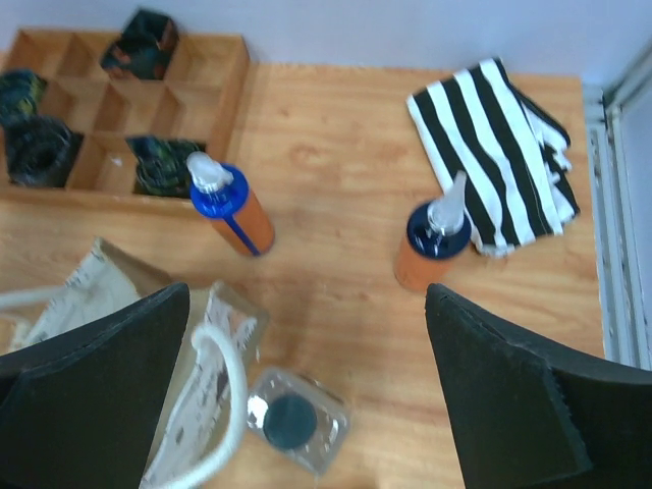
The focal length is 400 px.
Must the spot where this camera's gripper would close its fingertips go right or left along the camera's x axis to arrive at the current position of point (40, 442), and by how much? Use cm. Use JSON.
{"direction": "left", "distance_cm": 4.5}

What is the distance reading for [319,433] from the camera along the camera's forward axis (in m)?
0.266

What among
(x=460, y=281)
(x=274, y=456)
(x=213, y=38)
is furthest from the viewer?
(x=213, y=38)

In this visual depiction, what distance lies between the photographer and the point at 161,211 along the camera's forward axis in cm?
50.2

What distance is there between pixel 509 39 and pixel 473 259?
28.5 centimetres

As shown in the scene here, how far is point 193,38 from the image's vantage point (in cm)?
55.7

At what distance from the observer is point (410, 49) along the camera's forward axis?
533mm

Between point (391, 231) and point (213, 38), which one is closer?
point (391, 231)

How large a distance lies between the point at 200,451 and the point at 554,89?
1.997 ft

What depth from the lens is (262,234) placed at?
1.464ft

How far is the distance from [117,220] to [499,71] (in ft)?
1.748

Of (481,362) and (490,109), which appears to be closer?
(481,362)

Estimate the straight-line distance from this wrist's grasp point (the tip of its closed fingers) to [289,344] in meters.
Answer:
0.319

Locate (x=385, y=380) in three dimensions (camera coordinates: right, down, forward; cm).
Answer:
(6.8, 15.1, 43.0)

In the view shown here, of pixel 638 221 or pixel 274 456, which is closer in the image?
pixel 274 456

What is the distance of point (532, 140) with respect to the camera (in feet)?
1.560

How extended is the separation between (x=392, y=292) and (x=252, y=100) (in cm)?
33.7

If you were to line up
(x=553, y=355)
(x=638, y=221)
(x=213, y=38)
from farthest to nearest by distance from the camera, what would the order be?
1. (x=213, y=38)
2. (x=638, y=221)
3. (x=553, y=355)

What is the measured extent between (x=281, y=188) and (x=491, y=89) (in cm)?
29.5

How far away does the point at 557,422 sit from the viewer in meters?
0.067

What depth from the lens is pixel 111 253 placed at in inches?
13.31

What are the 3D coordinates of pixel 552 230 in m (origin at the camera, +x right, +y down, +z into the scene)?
(0.260, -0.012, 0.445)

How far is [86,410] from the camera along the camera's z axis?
85mm

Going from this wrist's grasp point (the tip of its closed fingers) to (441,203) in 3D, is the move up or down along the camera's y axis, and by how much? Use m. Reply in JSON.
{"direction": "up", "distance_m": 0.050}

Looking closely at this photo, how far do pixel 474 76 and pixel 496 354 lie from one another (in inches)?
19.81

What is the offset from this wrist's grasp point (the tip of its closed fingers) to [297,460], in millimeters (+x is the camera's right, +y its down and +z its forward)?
(-11, 130, 119)

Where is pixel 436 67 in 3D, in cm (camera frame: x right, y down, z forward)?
(16.0, -24.6, 55.7)
